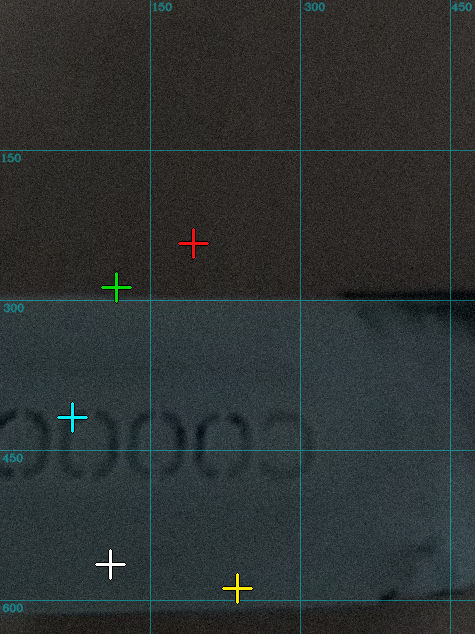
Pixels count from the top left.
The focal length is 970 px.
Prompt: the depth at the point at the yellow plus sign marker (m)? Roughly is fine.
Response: Approximately 0.13 meters

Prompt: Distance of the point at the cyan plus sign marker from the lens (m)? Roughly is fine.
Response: Approximately 0.13 meters

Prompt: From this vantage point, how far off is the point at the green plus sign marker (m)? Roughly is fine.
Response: Approximately 0.15 meters

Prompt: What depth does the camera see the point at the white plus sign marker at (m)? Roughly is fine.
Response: Approximately 0.13 meters

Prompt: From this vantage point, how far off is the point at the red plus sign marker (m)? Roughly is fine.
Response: Approximately 0.15 meters

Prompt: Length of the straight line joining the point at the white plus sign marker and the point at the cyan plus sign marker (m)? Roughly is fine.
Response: Approximately 0.02 meters

